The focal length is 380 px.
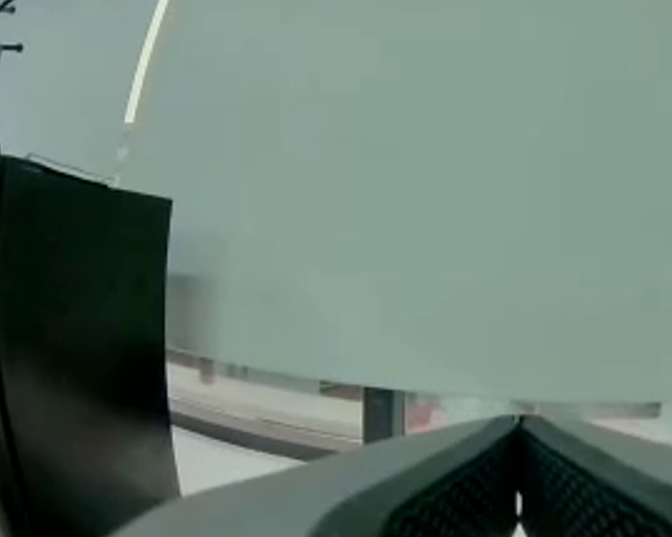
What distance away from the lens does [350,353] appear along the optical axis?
0.875m

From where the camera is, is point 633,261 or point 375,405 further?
point 375,405

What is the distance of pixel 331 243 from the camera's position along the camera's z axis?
2.907 feet

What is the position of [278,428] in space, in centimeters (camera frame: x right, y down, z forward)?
(-18.7, 46.1, 115.6)

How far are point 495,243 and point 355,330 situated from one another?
0.364 meters

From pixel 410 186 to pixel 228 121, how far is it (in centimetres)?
52.1

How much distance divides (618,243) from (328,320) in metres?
0.664

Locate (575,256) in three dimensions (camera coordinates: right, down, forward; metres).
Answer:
(0.478, -0.020, 0.663)

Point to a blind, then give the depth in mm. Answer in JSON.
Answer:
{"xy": [468, 96], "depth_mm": 748}

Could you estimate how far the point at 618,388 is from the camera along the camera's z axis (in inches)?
24.83

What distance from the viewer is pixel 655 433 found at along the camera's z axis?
0.789 metres

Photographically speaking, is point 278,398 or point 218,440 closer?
point 218,440

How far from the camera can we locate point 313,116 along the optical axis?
901 mm

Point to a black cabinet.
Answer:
(68,345)

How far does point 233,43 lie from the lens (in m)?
1.006

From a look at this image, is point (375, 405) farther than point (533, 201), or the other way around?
point (375, 405)

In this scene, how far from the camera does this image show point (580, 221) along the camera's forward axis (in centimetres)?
65.6

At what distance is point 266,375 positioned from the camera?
1.306 meters

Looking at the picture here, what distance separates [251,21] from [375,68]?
419 millimetres
